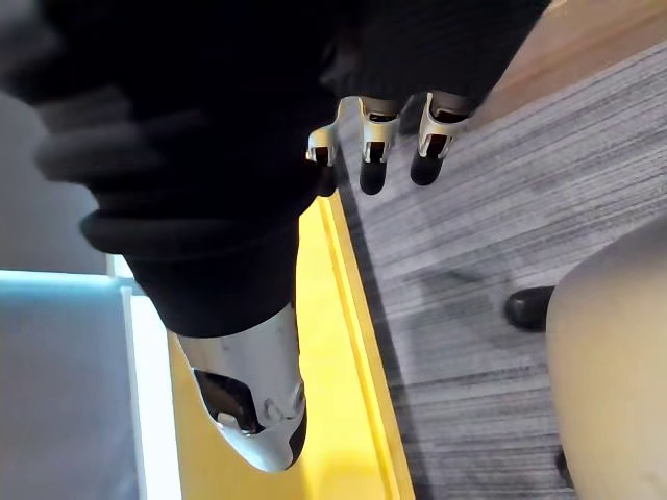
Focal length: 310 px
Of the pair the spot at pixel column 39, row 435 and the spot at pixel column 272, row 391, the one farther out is the spot at pixel column 39, row 435.
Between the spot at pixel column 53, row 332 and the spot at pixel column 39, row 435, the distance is 0.240 meters.
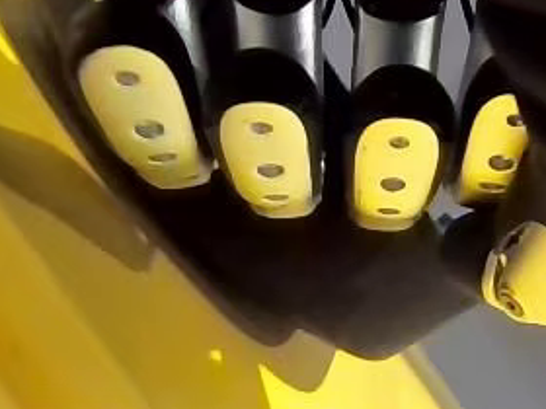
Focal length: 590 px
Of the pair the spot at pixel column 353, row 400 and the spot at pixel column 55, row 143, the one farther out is the spot at pixel column 353, row 400.
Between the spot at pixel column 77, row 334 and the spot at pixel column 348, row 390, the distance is 0.114 meters.
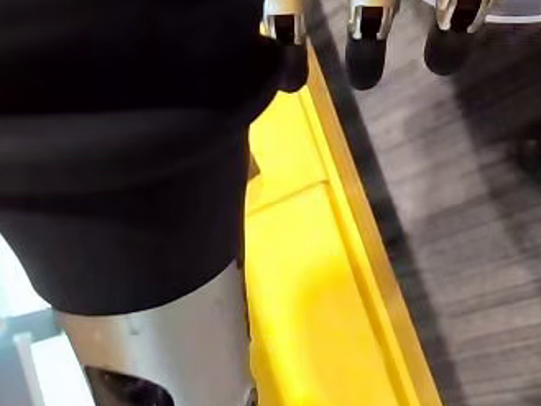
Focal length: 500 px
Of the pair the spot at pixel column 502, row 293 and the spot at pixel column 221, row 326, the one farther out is the spot at pixel column 502, row 293.
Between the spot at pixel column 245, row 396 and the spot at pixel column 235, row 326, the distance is 0.017 meters.
